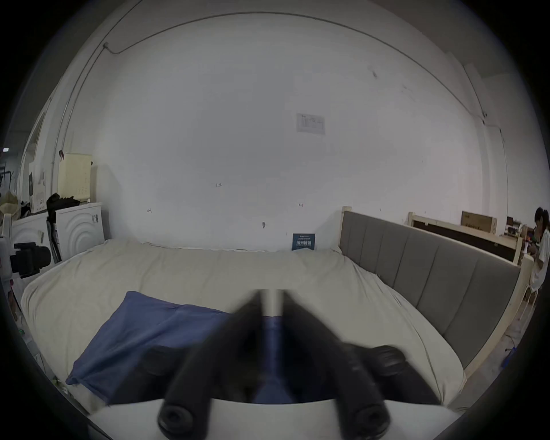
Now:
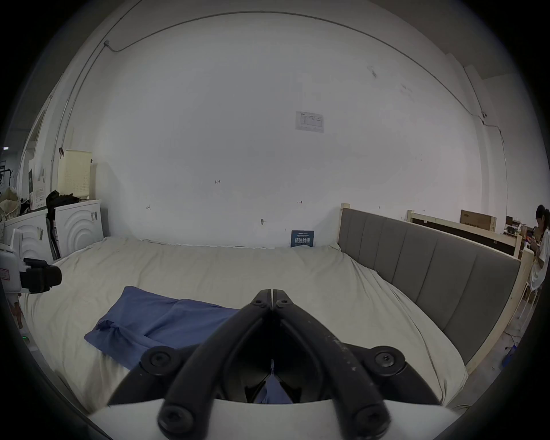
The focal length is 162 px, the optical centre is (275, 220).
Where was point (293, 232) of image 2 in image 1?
[294, 235]
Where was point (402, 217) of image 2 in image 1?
[404, 219]
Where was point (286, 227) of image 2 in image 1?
[288, 230]
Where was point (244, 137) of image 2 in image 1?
[245, 140]
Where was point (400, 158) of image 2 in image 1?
[401, 160]
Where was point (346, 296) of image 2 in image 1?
[347, 300]
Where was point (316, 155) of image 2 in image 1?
[317, 157]
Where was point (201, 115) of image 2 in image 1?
[202, 118]
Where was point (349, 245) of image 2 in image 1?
[350, 249]
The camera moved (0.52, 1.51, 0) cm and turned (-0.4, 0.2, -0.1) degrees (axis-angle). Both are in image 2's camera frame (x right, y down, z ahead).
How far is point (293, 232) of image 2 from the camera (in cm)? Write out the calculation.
In image 1: (294, 235)
Lens distortion: small
Without the rotation = (294, 235) rotated by (0.4, -0.2, 0.1) degrees = (293, 234)
Disparity in y = 234 - 232 = 2 px, too small to triangulate
Depth ≈ 122.9 cm
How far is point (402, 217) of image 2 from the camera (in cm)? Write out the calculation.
In image 1: (404, 219)
Lens distortion: too large to triangulate
Depth ≈ 129.2 cm
